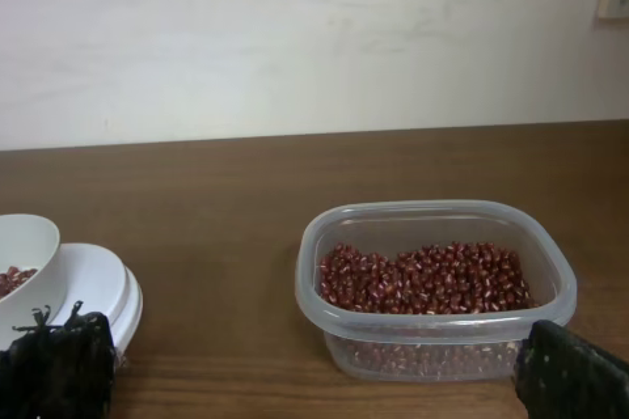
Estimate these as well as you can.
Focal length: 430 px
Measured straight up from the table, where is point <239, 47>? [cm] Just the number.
12.9
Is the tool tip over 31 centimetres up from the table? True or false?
False
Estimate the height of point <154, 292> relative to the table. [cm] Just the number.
0.0
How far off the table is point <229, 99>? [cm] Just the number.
5.8
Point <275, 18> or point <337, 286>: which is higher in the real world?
point <275, 18>
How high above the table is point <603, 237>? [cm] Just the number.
0.0
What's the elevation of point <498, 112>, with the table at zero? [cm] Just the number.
1.7
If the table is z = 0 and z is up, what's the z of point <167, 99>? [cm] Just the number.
6.3
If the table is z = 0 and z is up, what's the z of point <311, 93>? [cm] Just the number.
6.0
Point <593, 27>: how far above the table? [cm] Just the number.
12.7
